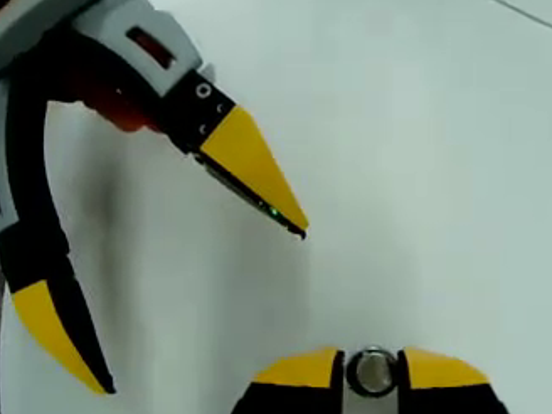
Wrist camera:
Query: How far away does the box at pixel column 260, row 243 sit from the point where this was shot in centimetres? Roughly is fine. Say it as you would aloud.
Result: no box visible
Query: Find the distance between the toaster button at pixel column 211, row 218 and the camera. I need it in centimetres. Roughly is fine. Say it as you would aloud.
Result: not visible
Query: What's the depth of the table at pixel column 366, row 21 in this frame in centimetres? Roughly is fine. Say it as you would aloud.
Result: twenty-three centimetres
